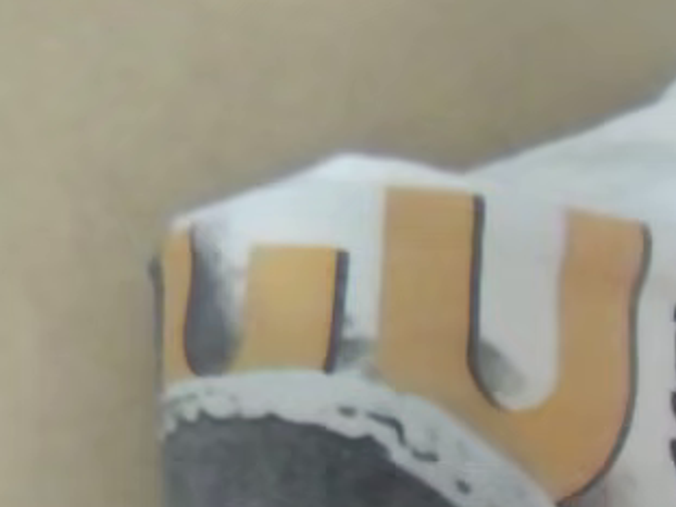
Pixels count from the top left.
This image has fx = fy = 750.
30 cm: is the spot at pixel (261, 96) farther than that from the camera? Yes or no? No.
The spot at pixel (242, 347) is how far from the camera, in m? The camera is 0.113 m from the spot at pixel (242, 347).
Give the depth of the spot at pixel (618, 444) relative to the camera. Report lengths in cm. It's roughly 11.3 cm from the lens.
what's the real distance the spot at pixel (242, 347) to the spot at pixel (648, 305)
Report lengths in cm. roughly 6.7 cm
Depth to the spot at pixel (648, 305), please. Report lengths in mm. Roughly 118 mm.
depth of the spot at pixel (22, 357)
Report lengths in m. It's about 0.176 m away.
